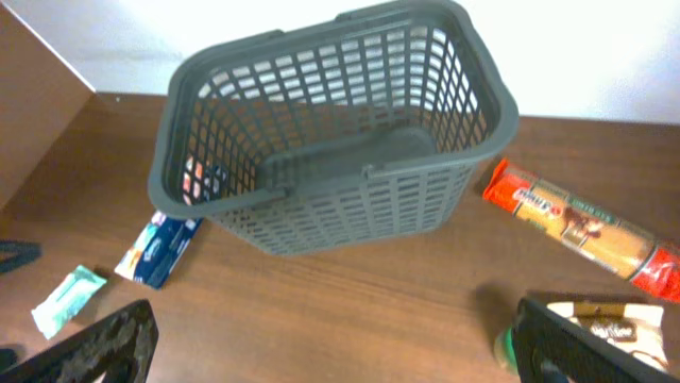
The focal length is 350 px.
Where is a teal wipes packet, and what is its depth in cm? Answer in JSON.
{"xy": [67, 299], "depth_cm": 63.2}
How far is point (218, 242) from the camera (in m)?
0.685
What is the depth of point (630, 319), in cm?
47.6
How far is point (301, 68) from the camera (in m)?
0.572
